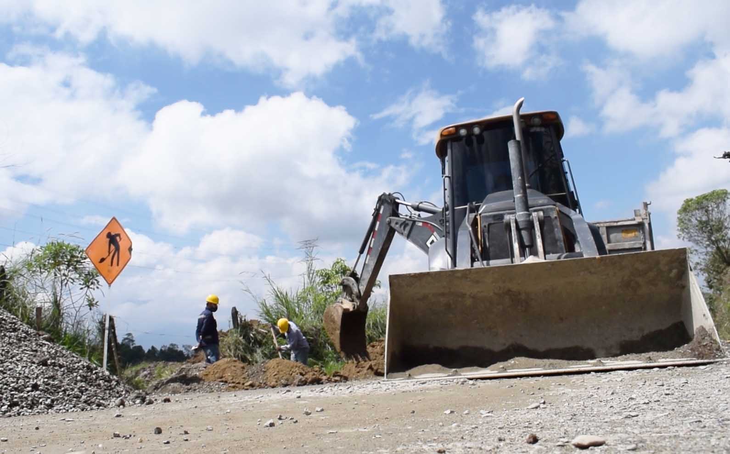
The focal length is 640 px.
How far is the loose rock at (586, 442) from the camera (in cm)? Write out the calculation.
Edge pixels: (570, 442), (605, 442)
Actual size ≈ 14.6 cm
Apparent size = 605 - 570 = 35 px
Depth = focal length * actual size / apparent size = 640 * 14.6 / 35 = 267.0 cm
